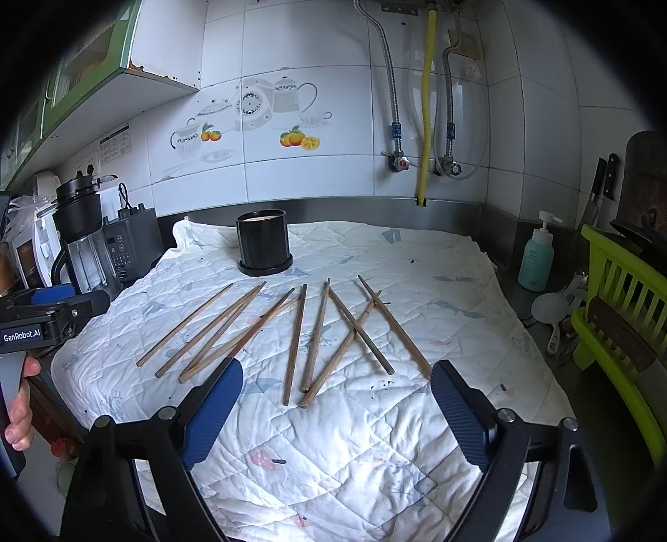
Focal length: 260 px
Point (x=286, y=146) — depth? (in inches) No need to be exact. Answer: 22 inches
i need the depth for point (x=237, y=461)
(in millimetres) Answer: 186 millimetres
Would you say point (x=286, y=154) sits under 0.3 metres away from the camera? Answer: no
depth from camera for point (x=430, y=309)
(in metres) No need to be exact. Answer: 0.36 metres
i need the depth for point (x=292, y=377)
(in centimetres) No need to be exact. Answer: 26 centimetres
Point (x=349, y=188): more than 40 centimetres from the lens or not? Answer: yes
